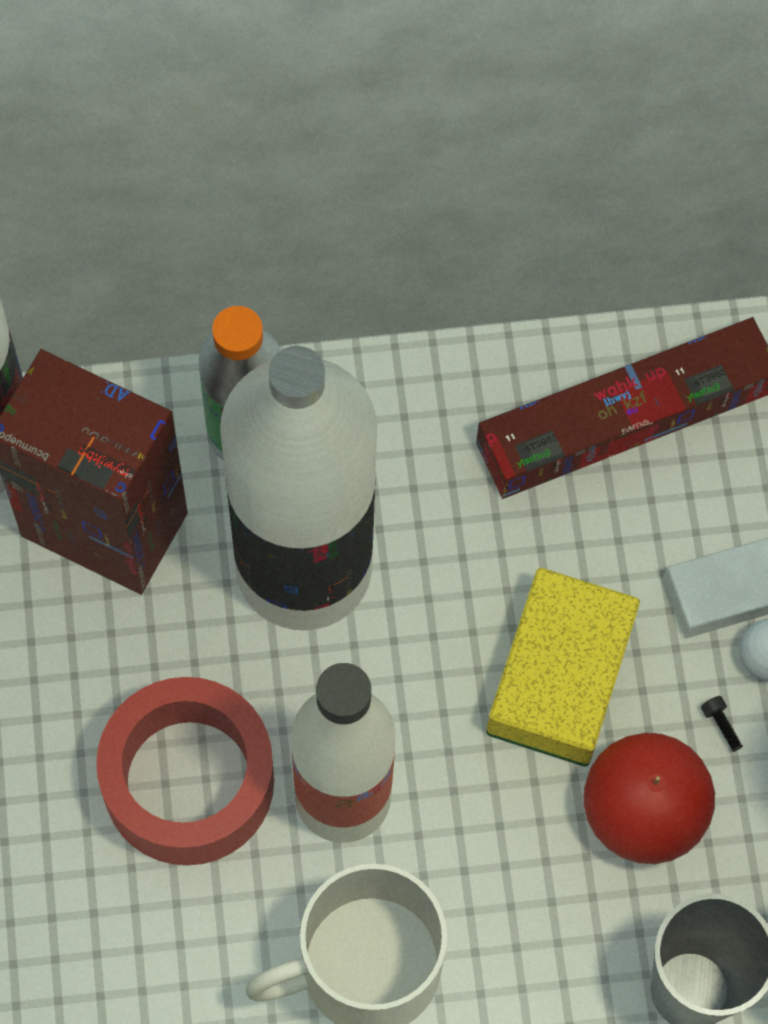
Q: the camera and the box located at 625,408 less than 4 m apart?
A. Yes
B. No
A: A. Yes
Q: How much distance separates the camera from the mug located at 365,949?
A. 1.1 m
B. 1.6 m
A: B. 1.6 m
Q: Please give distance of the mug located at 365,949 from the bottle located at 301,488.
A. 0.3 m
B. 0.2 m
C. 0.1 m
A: A. 0.3 m
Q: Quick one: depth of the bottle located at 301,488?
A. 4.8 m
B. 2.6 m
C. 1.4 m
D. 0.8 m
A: C. 1.4 m
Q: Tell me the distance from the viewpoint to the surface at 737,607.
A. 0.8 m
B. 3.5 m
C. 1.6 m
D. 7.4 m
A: C. 1.6 m
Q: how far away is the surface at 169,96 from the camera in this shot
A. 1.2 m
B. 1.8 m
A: B. 1.8 m
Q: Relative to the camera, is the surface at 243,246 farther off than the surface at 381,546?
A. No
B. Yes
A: B. Yes
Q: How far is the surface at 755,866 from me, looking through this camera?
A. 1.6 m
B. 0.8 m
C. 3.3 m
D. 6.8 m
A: A. 1.6 m
